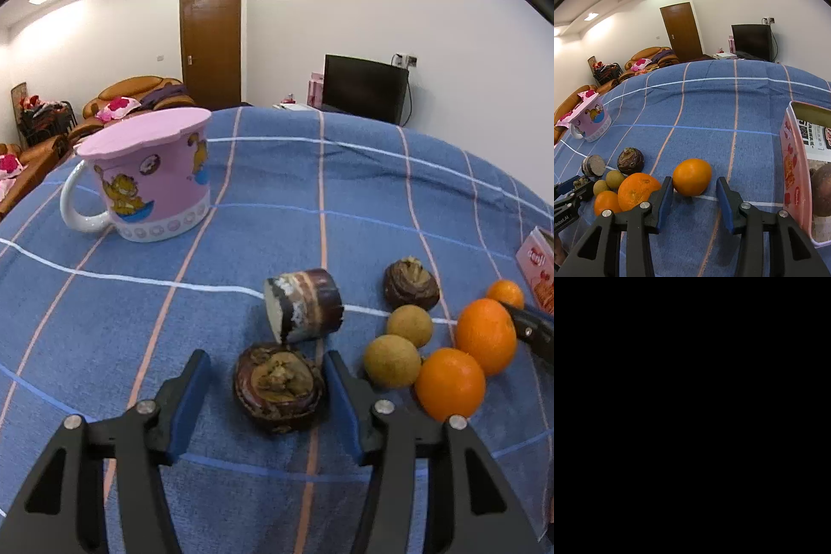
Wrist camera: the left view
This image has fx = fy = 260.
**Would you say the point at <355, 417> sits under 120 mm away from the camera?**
yes

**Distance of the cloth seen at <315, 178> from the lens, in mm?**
~231 mm

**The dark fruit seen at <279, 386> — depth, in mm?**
~92 mm

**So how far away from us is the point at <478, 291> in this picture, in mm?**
~163 mm

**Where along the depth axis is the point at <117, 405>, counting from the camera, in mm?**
~95 mm

